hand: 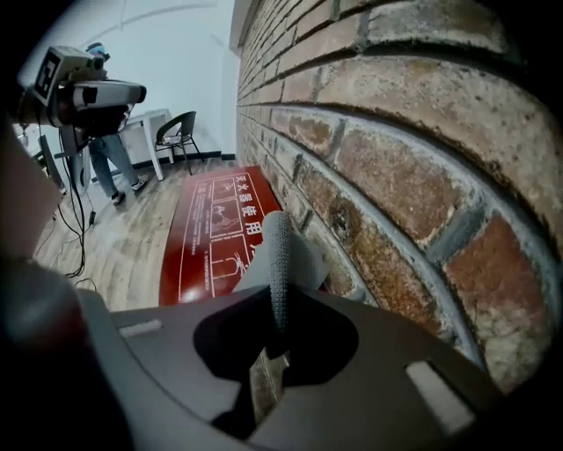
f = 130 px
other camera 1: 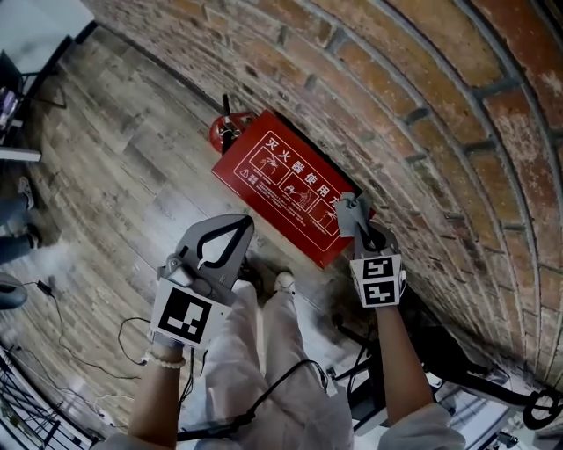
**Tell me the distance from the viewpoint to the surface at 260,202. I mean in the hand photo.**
23.7 centimetres

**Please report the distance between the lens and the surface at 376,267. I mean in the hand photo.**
9.3 centimetres

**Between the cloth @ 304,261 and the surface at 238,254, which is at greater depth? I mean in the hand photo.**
the surface at 238,254

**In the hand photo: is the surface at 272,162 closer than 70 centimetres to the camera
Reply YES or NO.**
YES

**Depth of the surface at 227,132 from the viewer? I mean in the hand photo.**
150.5 centimetres

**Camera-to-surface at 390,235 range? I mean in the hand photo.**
8.1 centimetres

